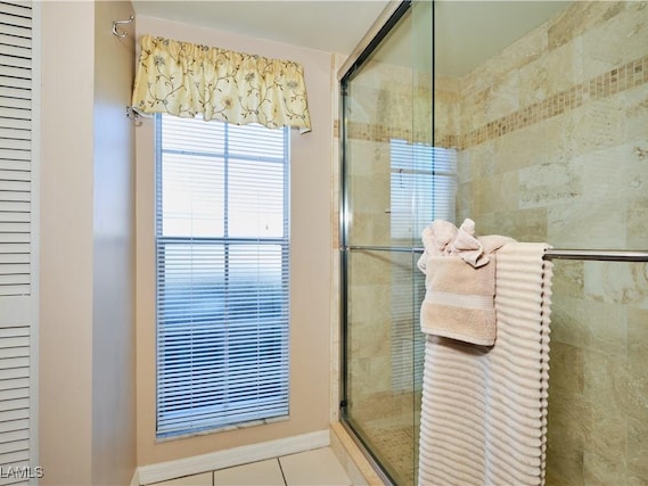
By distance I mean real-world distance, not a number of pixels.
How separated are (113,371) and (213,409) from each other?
61 centimetres

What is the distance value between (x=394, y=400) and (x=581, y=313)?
90 cm

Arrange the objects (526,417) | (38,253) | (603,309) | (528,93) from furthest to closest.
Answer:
(528,93) > (603,309) > (38,253) > (526,417)

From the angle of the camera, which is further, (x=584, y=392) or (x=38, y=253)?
(x=584, y=392)

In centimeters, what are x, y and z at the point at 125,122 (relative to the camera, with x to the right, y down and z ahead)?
(-88, -54, 147)

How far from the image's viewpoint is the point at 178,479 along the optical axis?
1651mm

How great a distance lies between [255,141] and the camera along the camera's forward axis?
180 centimetres

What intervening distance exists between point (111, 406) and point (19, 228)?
740 mm

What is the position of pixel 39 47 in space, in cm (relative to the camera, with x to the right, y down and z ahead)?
(-91, -63, 107)

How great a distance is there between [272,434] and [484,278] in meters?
1.54

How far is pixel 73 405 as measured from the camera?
3.59 feet

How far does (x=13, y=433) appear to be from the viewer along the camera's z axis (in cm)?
105

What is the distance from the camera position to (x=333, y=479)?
64.5 inches

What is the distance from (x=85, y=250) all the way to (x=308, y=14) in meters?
1.44

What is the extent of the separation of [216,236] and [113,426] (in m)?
0.91

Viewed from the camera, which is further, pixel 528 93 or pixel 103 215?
pixel 528 93

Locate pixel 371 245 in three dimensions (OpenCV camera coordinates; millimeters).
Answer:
(258, 12, 1744)

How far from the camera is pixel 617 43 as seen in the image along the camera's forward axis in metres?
1.28

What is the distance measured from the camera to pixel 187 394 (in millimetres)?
1699

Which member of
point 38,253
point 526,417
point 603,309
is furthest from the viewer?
point 603,309

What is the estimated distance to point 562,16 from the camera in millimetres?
1472

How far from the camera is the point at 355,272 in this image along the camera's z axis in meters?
1.88

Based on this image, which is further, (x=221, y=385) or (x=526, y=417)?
(x=221, y=385)
